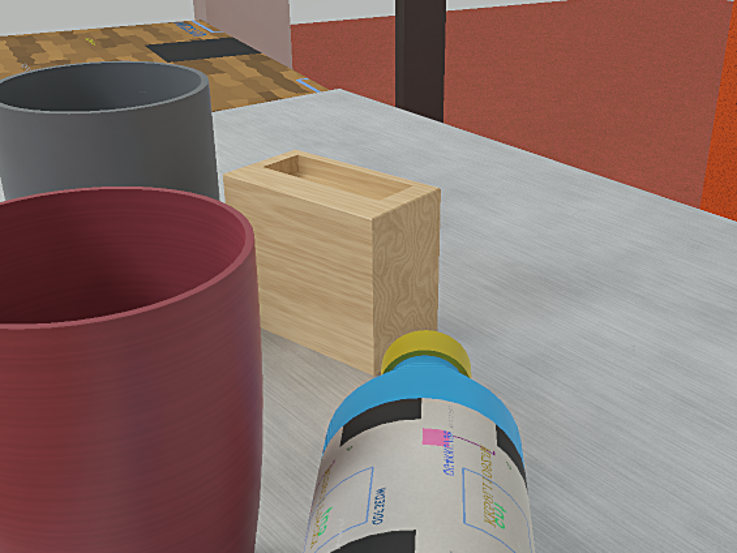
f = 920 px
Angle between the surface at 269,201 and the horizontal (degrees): 90 degrees
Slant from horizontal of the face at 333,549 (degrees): 39 degrees
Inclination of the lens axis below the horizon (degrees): 25 degrees
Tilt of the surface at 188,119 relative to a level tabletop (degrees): 90 degrees
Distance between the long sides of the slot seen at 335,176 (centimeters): 2 cm
